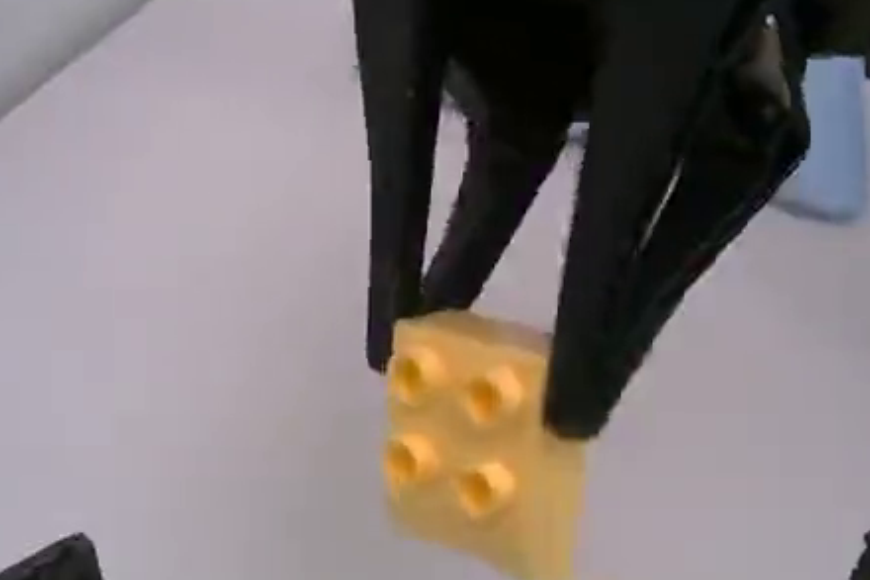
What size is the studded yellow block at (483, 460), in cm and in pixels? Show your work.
Actual span ≈ 4.2 cm
Edge pixels: (476, 557), (494, 318)
Apparent span = √((494 − 476)² + (557 − 318)²) = 240 px
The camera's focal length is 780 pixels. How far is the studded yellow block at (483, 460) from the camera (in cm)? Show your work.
Depth = focal length × actual span / apparent span = 780 × 4.2 / 240 = 13.7 cm
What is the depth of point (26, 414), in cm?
34.6
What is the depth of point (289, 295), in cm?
41.1
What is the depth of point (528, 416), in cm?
12.6
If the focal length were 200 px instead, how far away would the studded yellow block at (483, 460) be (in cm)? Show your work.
Depth = focal length × actual span / apparent span = 200 × 4.2 / 240 = 3.5 cm
